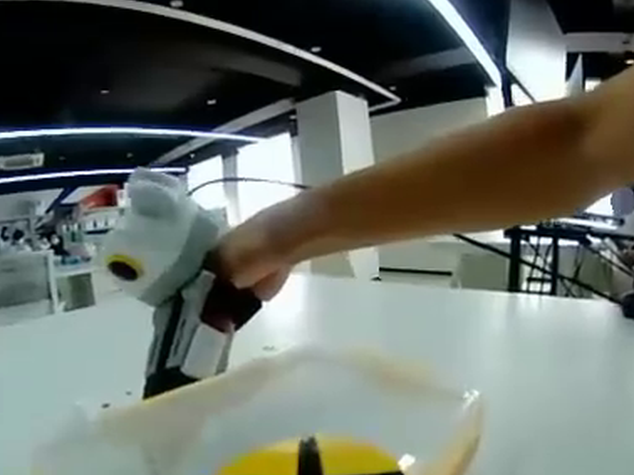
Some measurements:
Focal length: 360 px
Q1. ok so pixel (386, 91) and pixel (79, 269), which one is further away from the camera in this shot
A1. Farther: pixel (386, 91)

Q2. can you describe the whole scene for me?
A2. a bare arm stretches across the view, with the hand gripping a white and grey device above a shiny white table. behind it is a large room with a dark ceiling, long strip lights, a white pillar and bright windows. a pale, see-through piece with some yellow sits in the foreground.

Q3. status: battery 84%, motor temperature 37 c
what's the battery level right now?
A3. the battery is at 84%.

Q4. Determine the distance from the white table at (569, 380) to pixel (183, 74). Give it in metres. No need to be exact.
A4. roughly 4.3 m

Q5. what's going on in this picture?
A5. someone's arm reaches in from the right to hold a white and grey device over a white table in a bright indoor room.

Q6. Given pixel (383, 78) and the white table at (569, 380), return the one closer to the camera.
A6. It's the white table at (569, 380).

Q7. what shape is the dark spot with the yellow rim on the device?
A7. roughly round, like an oval

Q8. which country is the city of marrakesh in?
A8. morocco

